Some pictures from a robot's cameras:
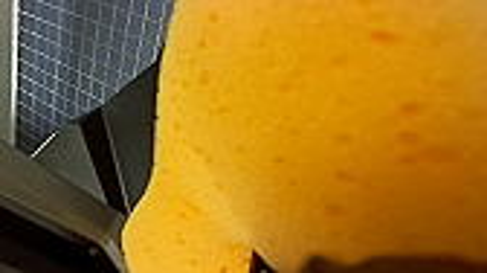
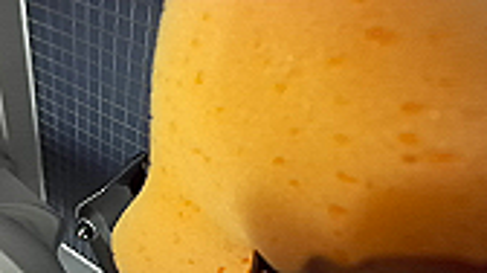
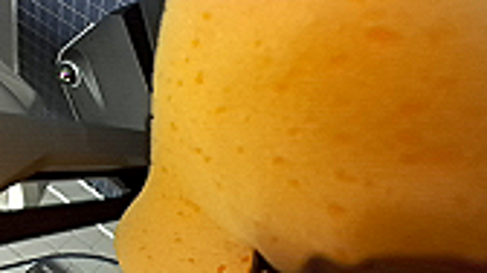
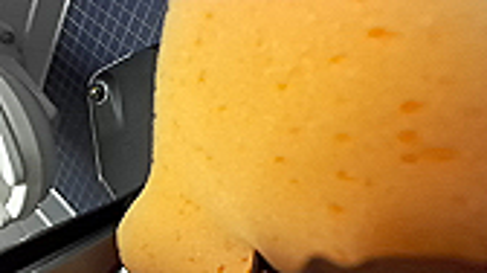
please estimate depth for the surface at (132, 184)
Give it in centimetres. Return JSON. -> {"value_cm": 55.3}
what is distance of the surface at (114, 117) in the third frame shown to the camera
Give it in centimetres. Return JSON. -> {"value_cm": 50.5}
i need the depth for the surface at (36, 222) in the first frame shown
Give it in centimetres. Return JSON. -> {"value_cm": 19.7}
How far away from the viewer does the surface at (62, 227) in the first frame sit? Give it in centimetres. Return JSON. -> {"value_cm": 20.7}
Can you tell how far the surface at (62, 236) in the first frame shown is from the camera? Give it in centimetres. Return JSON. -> {"value_cm": 21.0}
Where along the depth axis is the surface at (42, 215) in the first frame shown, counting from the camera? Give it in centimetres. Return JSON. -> {"value_cm": 19.7}
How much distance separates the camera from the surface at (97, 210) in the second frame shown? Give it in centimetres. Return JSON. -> {"value_cm": 53.2}
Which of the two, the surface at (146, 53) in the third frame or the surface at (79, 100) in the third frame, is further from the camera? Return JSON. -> {"value": "surface at (79, 100) in the third frame"}
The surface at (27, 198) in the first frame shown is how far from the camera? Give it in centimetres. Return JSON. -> {"value_cm": 19.0}
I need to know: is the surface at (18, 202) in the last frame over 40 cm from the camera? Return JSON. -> {"value": true}
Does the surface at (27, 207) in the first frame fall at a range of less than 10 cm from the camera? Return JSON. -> {"value": false}
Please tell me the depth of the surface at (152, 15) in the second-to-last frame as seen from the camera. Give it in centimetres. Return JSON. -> {"value_cm": 45.1}
